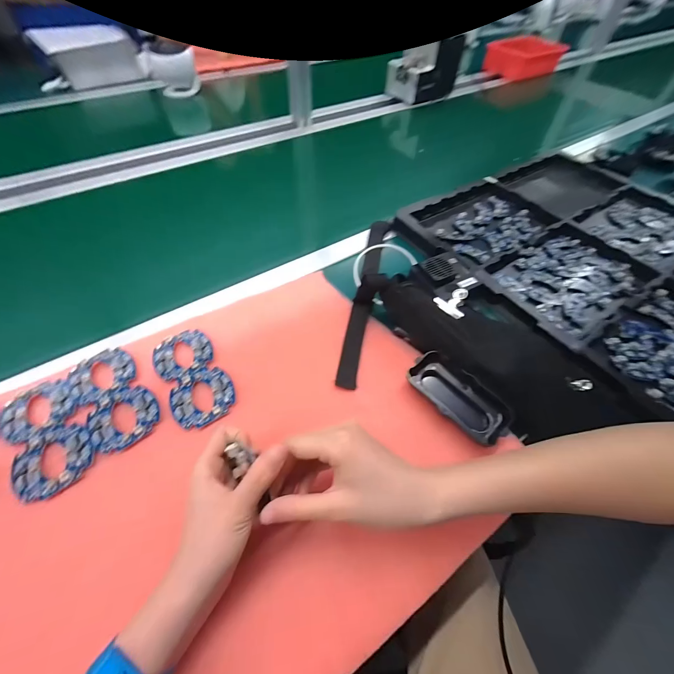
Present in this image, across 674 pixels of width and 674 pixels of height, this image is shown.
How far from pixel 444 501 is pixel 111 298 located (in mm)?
1075

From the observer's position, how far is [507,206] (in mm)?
606

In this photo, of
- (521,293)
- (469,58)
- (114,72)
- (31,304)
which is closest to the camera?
(521,293)

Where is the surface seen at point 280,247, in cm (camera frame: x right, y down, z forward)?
(-20.3, -31.9, 111.3)

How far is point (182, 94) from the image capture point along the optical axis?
91.6cm

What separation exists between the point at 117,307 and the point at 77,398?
30.12 inches

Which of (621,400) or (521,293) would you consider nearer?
(621,400)

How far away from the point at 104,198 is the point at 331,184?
2.147ft

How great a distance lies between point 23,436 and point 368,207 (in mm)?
1039

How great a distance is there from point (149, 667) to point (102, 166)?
93.7cm

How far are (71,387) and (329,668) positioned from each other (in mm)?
362

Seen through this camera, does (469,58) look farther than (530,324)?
Yes

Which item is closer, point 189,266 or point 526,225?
point 526,225

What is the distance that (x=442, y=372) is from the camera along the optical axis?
0.36m

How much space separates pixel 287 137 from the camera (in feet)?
2.68

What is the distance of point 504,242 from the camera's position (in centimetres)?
53.3

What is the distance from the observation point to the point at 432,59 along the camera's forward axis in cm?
87.5

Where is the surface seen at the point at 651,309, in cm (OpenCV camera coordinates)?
(45.4, -4.0, 45.0)

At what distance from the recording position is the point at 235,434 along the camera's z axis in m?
0.27

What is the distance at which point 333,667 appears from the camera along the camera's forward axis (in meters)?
0.23

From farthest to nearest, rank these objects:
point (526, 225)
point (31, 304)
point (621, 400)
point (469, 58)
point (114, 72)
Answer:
point (469, 58) > point (114, 72) > point (31, 304) > point (526, 225) > point (621, 400)

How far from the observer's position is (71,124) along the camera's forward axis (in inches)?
45.60

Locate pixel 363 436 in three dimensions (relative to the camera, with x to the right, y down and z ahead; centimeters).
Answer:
(2.1, 7.7, 24.3)
